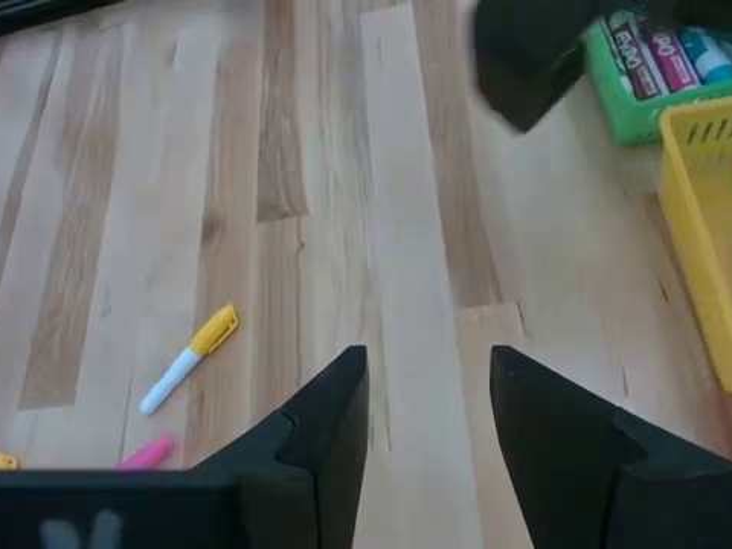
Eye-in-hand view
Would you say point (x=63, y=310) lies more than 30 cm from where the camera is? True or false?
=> true
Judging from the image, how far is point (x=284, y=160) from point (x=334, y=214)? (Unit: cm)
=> 6.6 cm
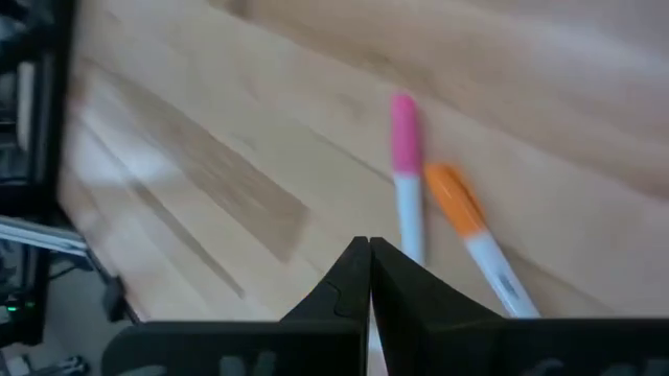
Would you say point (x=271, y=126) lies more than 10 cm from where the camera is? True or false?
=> true
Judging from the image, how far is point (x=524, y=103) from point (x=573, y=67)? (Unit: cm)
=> 2.1 cm
